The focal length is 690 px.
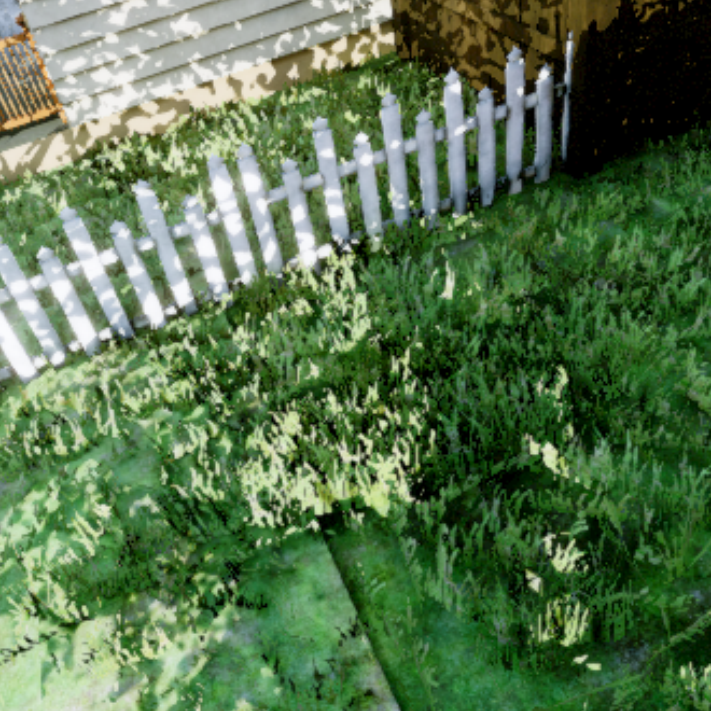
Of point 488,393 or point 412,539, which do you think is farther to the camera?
point 488,393

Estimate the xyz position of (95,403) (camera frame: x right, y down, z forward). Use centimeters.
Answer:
(-164, 29, 425)

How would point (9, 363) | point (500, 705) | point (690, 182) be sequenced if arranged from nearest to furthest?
1. point (500, 705)
2. point (9, 363)
3. point (690, 182)

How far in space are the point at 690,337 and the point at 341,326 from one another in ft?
6.33

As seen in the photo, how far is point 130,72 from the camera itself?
20.3 feet

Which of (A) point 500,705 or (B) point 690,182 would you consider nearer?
(A) point 500,705

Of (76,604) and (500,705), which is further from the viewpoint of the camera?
(76,604)

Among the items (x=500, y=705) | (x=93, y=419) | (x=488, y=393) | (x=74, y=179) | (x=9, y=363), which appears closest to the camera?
(x=500, y=705)

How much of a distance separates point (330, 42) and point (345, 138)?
175 cm

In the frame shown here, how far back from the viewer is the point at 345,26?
682 centimetres

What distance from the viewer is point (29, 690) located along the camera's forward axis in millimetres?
3159

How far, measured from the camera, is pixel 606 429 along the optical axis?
12.4 ft

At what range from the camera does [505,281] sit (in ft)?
14.0

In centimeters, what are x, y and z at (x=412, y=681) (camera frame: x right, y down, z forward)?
(20, 129, 308)

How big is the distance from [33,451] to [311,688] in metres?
2.08

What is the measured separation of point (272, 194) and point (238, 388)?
4.13 feet

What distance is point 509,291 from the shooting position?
4.36 m

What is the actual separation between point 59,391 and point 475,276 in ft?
9.13

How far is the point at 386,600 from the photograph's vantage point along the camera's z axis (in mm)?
3317

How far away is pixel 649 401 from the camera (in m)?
3.78

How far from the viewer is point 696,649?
3.10 meters

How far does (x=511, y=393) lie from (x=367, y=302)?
1.14m

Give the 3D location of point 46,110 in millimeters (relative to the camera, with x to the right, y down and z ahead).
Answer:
(-3070, -2417, 6245)
